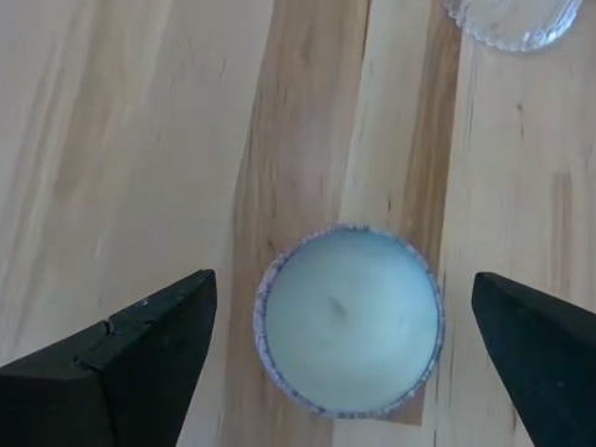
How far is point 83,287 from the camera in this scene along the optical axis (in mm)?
153

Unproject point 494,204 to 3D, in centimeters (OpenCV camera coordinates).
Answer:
(8.5, -0.8, 17.0)

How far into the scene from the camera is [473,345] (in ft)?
0.520

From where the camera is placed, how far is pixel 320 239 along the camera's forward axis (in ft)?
0.424

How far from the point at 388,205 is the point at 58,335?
136 millimetres

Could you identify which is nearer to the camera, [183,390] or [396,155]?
[183,390]

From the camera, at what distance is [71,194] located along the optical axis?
0.160m

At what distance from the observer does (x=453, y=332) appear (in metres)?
0.159

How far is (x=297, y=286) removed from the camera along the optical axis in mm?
130

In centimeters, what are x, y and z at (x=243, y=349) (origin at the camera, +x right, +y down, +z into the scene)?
(-2.0, 4.8, 15.3)

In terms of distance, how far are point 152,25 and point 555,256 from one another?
7.89 inches

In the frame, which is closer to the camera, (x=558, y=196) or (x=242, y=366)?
(x=242, y=366)

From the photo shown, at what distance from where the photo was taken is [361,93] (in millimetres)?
176

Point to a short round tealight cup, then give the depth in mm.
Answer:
[347, 318], 132 mm

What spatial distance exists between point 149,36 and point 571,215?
0.199 metres

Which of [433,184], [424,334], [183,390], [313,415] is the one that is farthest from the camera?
[433,184]

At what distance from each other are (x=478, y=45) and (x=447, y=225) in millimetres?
88

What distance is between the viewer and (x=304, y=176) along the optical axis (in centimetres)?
16.7
